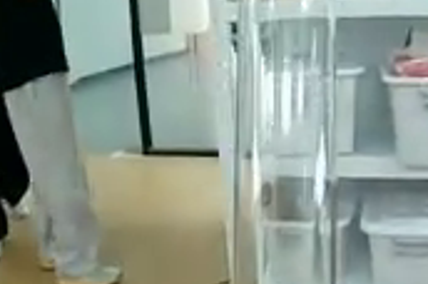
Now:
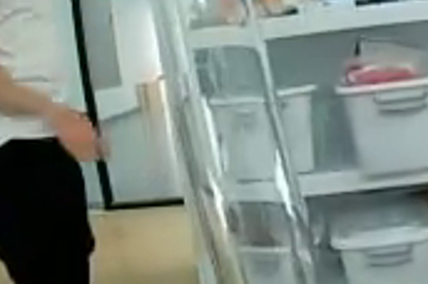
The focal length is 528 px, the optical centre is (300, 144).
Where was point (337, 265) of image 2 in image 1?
[364, 247]
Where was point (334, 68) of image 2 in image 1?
[383, 54]
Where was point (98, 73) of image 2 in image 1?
[147, 18]
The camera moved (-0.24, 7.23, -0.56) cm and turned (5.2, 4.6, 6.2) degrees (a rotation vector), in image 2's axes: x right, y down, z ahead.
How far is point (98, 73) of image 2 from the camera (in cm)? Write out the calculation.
Same point in image 1: (147, 18)
Lens distortion: too large to triangulate
Depth ≈ 331.2 cm
